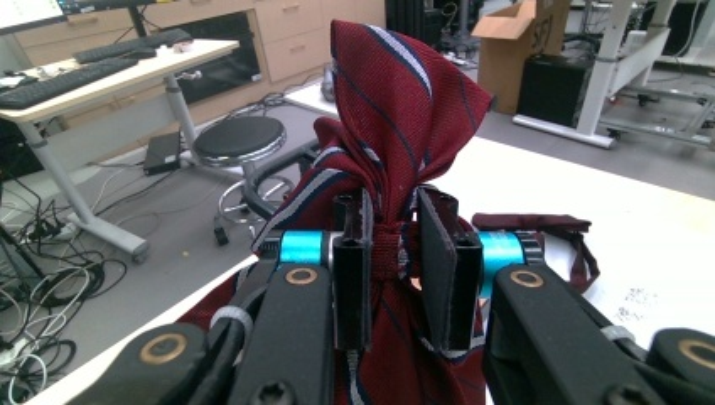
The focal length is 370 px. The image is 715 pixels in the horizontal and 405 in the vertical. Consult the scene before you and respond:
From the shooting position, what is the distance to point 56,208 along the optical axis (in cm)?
171.0

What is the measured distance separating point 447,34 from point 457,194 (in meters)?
3.414

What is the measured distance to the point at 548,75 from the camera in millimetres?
1869

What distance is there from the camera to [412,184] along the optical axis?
9.4 cm

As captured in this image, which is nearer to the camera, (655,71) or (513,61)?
(513,61)

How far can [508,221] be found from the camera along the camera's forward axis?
398 mm

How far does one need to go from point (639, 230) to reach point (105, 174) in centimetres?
237.2

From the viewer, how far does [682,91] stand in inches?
79.10

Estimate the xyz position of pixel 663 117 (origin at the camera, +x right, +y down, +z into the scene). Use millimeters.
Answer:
(1631, -455, 1939)

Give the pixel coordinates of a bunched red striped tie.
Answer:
(405, 118)

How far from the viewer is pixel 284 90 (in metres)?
2.897

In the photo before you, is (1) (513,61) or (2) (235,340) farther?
(1) (513,61)

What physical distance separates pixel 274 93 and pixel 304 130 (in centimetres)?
75.8

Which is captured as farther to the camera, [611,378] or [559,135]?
[559,135]

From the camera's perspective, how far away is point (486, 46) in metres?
2.025

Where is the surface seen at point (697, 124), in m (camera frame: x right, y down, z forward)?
(1.629, -0.377, 1.747)

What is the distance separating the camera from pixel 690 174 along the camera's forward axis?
155.5cm

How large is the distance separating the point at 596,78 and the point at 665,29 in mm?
752
